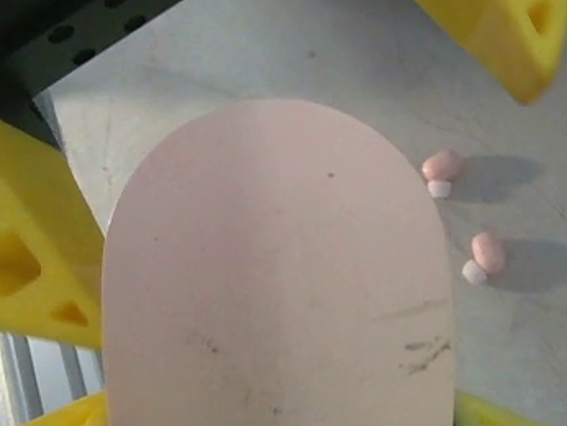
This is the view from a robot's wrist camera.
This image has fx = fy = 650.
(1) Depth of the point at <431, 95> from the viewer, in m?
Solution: 0.372 m
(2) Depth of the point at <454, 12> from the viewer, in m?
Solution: 0.132 m
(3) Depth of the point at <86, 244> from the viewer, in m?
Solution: 0.128 m
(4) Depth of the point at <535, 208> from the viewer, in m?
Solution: 0.340 m
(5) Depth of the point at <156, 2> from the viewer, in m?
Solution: 0.164 m
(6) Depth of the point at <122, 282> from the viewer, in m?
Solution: 0.073 m
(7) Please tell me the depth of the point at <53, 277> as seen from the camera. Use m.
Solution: 0.115 m
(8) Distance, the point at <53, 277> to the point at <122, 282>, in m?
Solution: 0.048 m
